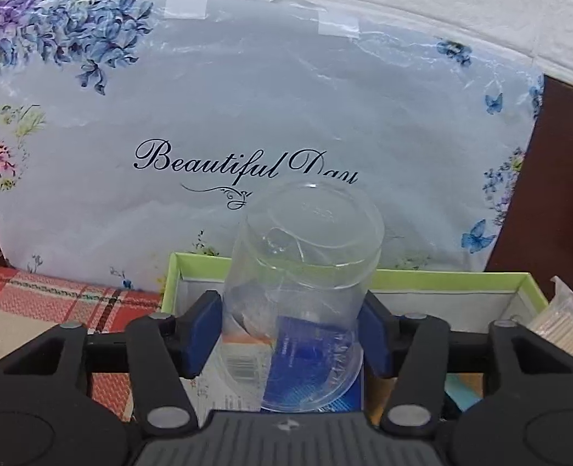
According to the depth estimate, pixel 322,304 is 12.3 centimeters from the camera.
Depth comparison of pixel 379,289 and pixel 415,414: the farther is pixel 379,289.
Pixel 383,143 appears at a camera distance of 30.3 centimeters.
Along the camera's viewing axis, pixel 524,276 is 29.8 centimeters out.
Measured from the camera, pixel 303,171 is 31.0 centimeters away.
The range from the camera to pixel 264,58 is 26.5 centimeters.
